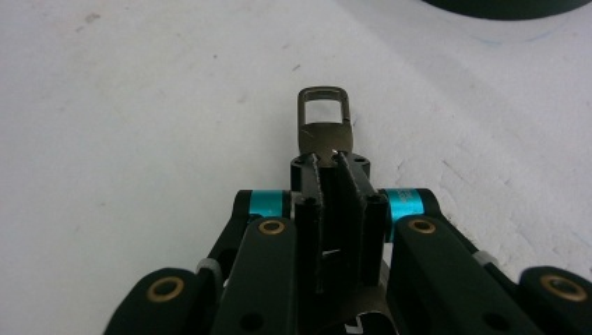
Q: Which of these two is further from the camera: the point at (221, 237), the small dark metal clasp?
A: the small dark metal clasp
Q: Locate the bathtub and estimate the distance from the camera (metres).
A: I can't see the bathtub here.
